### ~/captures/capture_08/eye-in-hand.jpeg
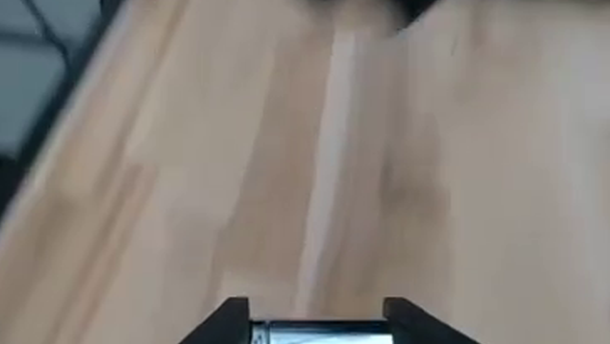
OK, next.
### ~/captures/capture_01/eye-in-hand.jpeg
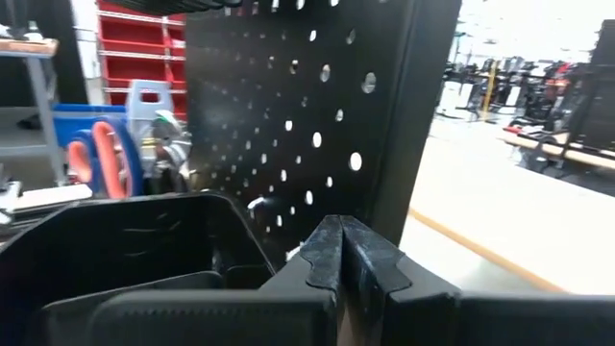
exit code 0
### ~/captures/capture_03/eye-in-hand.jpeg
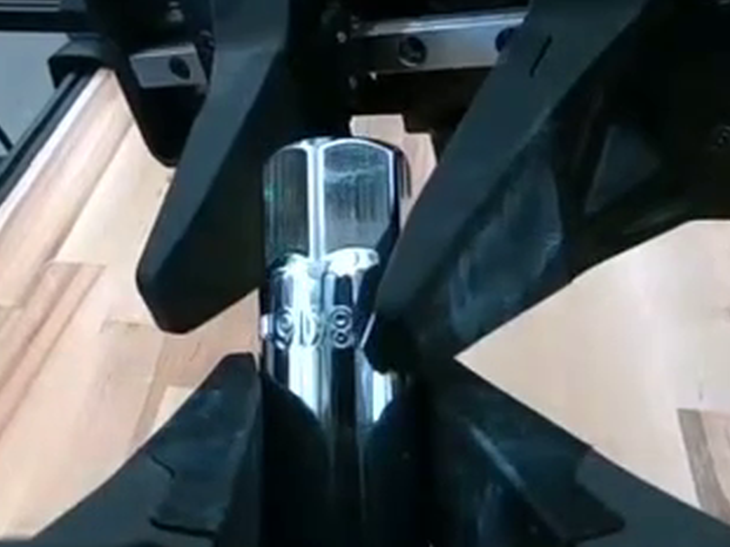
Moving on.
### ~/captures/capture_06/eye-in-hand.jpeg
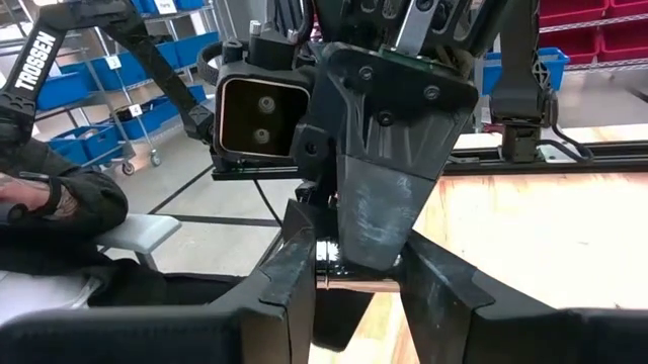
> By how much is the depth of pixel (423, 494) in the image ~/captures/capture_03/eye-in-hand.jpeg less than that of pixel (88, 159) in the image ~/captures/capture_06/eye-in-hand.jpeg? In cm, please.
282.1 centimeters
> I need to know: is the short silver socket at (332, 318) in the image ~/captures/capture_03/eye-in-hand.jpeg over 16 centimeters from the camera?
No
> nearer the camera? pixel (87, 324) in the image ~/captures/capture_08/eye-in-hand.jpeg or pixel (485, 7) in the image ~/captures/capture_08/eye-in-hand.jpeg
Pixel (87, 324) in the image ~/captures/capture_08/eye-in-hand.jpeg
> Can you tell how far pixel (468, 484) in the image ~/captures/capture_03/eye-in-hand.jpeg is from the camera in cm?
8.3 centimeters
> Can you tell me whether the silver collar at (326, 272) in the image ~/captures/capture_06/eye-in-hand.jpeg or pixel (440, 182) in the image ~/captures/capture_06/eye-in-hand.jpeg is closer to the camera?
The silver collar at (326, 272) in the image ~/captures/capture_06/eye-in-hand.jpeg
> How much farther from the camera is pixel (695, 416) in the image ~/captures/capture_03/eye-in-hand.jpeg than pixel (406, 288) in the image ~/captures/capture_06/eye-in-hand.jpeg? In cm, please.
25.1 centimeters
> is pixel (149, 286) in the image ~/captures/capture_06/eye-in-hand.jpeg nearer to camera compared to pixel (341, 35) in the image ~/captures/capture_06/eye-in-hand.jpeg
No
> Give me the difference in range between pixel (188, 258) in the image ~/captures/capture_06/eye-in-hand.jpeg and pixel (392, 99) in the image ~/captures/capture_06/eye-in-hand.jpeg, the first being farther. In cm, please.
179.6 centimeters
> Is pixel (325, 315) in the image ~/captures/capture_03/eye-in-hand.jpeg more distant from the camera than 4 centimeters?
Yes
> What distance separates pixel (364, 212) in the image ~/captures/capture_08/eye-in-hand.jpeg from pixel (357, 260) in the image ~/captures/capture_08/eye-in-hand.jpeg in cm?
3.8 centimeters
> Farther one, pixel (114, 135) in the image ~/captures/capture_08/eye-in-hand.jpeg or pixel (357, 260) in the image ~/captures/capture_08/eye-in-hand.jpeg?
Pixel (114, 135) in the image ~/captures/capture_08/eye-in-hand.jpeg
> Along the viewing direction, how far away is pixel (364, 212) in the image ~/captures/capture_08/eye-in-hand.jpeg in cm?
34.6 centimeters
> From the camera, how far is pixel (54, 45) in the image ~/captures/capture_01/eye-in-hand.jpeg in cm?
198.8 centimeters
